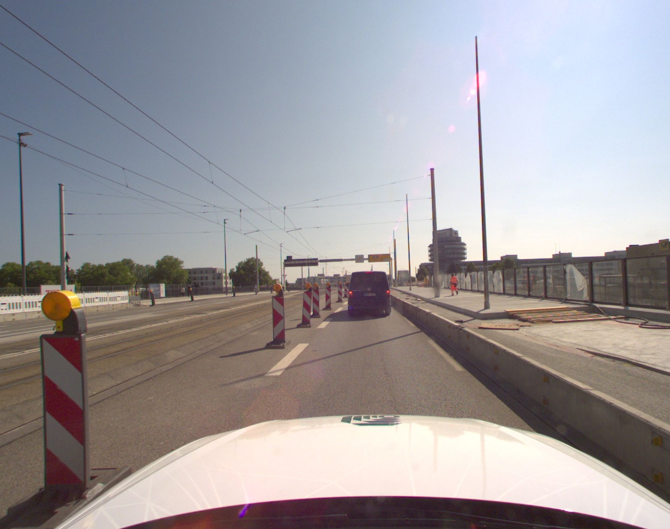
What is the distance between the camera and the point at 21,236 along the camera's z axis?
26.3 metres

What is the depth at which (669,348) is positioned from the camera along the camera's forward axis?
6964 millimetres

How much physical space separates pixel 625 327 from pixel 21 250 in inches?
1332

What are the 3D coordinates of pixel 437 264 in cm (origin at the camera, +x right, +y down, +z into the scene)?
(780, 1, 2645)

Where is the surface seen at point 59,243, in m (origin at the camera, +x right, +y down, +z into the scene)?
(-20.65, -1.51, 29.14)

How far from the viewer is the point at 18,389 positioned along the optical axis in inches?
204

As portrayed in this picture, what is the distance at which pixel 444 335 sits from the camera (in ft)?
28.4

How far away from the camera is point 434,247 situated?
2657 centimetres

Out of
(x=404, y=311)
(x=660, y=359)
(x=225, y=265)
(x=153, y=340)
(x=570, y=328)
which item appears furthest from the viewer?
(x=225, y=265)

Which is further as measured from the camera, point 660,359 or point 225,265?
point 225,265

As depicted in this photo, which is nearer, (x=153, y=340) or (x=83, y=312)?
(x=153, y=340)

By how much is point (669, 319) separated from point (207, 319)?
1593 cm

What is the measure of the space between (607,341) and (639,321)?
13.2 feet

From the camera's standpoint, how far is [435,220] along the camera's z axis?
26.7 metres

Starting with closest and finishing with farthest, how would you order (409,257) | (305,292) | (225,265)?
(305,292)
(409,257)
(225,265)

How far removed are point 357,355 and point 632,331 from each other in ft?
25.3

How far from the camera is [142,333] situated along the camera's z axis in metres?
10.8

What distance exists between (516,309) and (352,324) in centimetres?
693

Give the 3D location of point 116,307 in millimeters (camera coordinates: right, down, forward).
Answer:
(-16583, 3330, 28893)

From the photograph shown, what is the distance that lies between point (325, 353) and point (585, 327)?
8220 mm

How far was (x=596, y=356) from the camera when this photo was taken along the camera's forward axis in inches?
267

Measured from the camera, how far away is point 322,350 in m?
7.93

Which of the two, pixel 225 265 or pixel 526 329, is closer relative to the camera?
pixel 526 329
